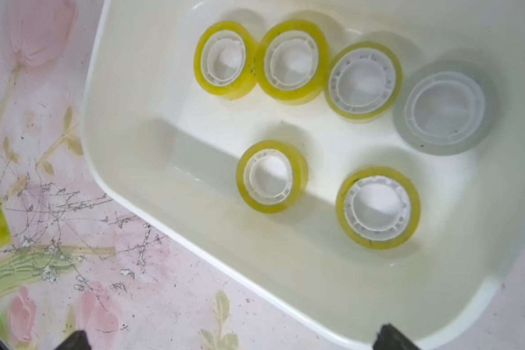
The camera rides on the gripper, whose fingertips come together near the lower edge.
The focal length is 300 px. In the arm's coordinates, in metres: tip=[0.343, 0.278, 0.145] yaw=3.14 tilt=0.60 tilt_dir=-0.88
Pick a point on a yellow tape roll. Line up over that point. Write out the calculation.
Yellow tape roll: pixel (271, 168)
Where the gripper would land: (300, 254)
Offset right in the image ≈ -0.025 m
Offset up in the image ≈ 0.053 m
Image right, in the arm's axes = (cos(yaw), sin(yaw)) = (cos(3.14), sin(3.14)) = (-1.000, 0.002)
Image up, in the arm's axes = (-sin(yaw), cos(yaw)) = (-0.002, -1.000)
Move = offset right · image right + offset up · image up = -0.025 · (-1.000, 0.002) + 0.053 · (-0.002, -1.000) = (0.025, -0.053) m
Goal = tip + move = (0.343, 0.278) + (0.025, -0.053) = (0.368, 0.225) m
Distance to move = √(0.025² + (-0.053)²) = 0.059 m
Lined up before moving (within 0.02 m)? 0.059 ≥ 0.02, so no
